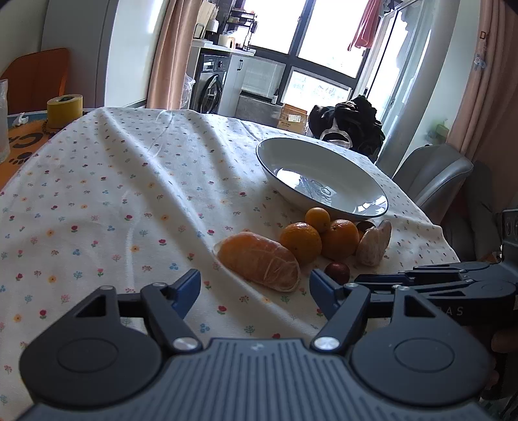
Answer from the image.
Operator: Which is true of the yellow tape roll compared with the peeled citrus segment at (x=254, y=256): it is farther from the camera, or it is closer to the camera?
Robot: farther
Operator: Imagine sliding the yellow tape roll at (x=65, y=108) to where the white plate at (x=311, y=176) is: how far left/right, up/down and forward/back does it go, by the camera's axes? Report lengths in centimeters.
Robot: right 44.3 cm / down 13.5 cm / forward 6.8 cm
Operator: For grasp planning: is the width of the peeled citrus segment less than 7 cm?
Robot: yes
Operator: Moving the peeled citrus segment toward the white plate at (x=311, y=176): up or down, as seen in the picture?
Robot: up
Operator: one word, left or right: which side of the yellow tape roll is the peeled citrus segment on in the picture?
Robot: right
